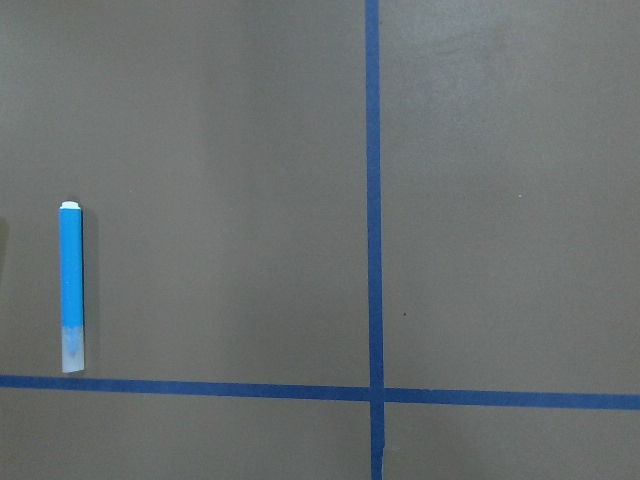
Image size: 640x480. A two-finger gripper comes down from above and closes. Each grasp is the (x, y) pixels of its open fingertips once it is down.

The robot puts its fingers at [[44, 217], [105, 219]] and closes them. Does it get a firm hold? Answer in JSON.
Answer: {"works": false, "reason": "off_balance"}

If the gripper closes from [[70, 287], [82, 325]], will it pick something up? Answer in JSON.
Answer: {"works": false, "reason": "too_narrow"}

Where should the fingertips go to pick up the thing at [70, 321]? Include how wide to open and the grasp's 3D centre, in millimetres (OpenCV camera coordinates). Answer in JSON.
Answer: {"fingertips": [[56, 286], [95, 286]], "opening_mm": 35, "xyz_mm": [-197, 39, 371]}

